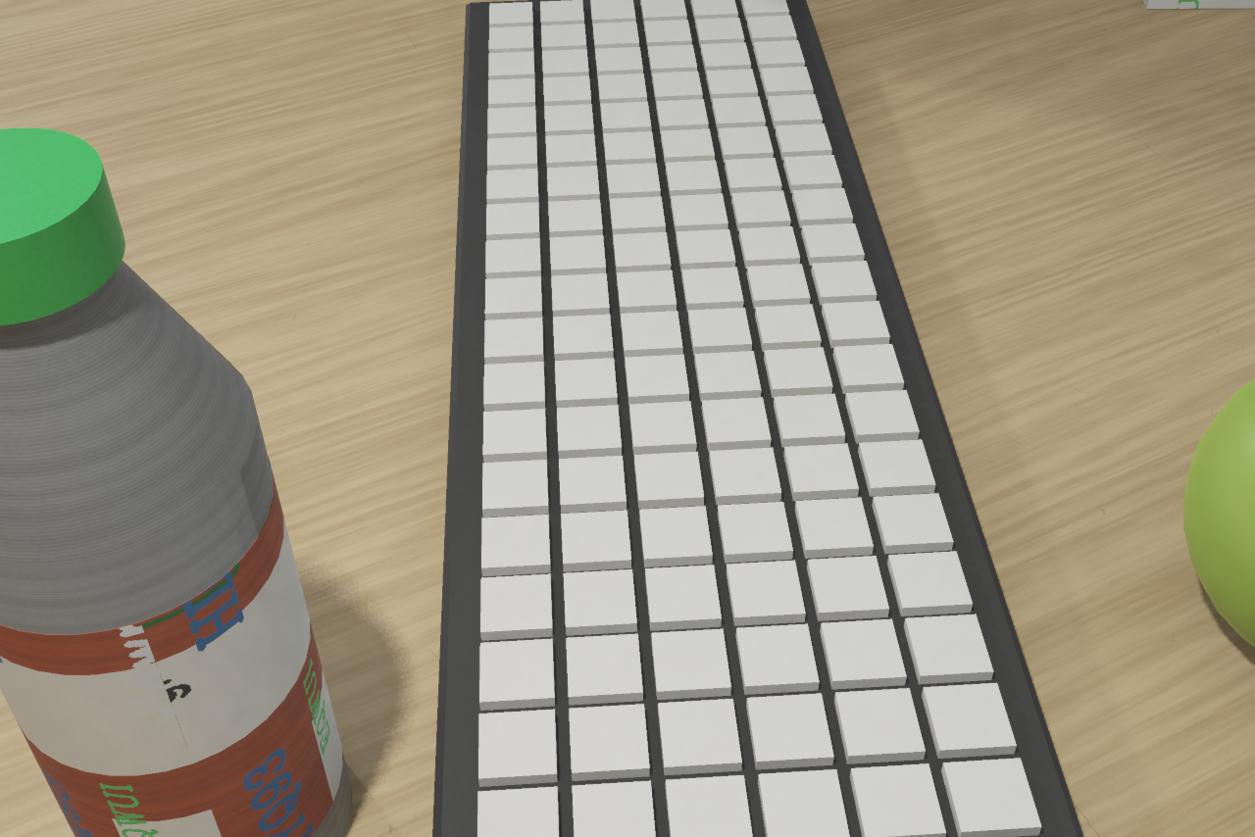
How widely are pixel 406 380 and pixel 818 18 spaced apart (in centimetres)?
25.5

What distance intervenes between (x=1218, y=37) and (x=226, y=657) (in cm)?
46.5

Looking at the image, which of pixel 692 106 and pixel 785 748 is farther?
pixel 692 106

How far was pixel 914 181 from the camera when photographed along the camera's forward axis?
0.482m

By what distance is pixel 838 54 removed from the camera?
54.6 cm

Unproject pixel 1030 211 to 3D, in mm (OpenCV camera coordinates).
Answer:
(131, -67, 469)

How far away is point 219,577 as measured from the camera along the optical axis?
0.231 meters

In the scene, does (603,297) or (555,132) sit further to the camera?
(555,132)

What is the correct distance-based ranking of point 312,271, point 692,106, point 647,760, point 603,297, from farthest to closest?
point 692,106, point 312,271, point 603,297, point 647,760

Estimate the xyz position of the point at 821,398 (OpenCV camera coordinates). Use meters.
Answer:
(0.051, -0.005, 0.378)

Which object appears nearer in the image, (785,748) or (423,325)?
(785,748)

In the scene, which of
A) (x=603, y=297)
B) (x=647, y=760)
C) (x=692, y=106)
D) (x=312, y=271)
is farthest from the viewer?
(x=692, y=106)

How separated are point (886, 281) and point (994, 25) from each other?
0.193 m

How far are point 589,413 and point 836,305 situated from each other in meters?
0.082

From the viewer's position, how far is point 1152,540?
14.27 inches

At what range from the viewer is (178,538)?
0.721ft

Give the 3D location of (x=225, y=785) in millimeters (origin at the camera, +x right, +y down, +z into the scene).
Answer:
(-72, 66, 259)

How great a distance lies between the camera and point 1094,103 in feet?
1.697

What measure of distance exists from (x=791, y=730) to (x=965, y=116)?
285mm

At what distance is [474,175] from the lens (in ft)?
1.517

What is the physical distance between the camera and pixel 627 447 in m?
0.369

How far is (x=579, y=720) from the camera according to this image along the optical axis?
0.998 ft

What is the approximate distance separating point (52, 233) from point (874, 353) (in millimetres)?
245
